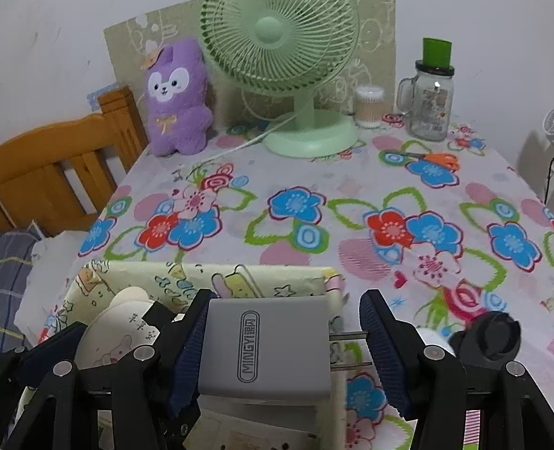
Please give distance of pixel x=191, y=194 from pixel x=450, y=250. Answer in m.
about 0.356 m
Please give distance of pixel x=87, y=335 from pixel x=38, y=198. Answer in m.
about 0.837 m
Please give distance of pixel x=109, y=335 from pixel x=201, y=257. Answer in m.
about 0.196 m
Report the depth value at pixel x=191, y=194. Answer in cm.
about 42.2 cm
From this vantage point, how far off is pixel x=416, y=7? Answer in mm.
about 411 mm
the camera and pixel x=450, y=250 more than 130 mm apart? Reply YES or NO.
YES
